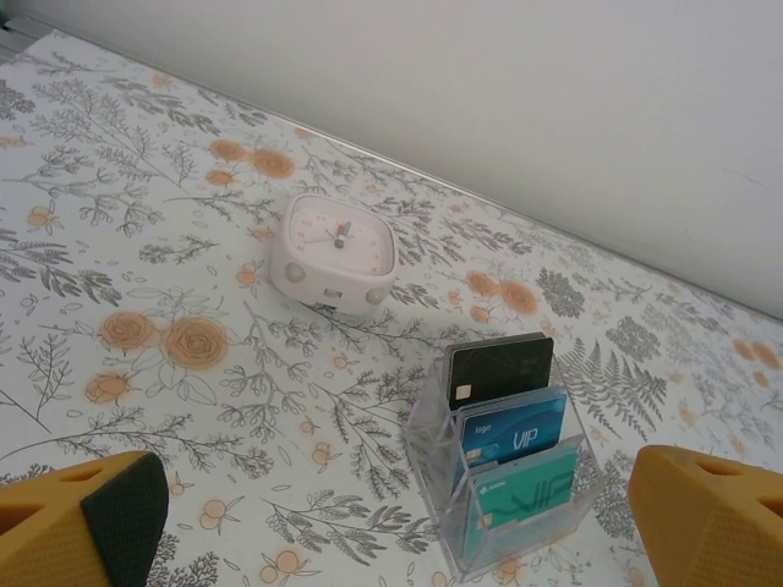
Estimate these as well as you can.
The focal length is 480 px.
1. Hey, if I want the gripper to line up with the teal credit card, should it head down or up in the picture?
Down
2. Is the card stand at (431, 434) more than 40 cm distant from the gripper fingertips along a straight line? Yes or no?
No
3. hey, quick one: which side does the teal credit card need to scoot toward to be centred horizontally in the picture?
Left
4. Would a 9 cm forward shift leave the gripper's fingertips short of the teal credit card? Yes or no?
Yes
